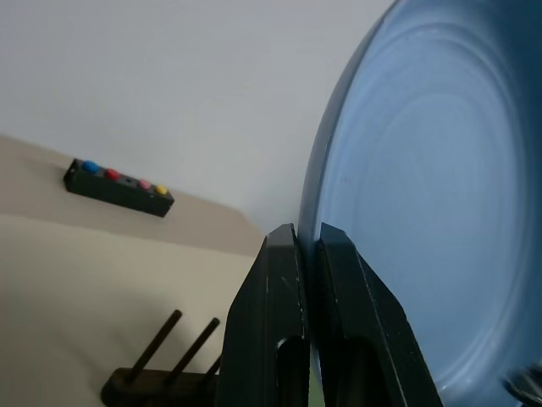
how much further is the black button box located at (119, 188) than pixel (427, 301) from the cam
367 mm.

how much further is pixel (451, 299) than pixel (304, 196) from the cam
75 mm.

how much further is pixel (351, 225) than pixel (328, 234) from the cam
34 mm.

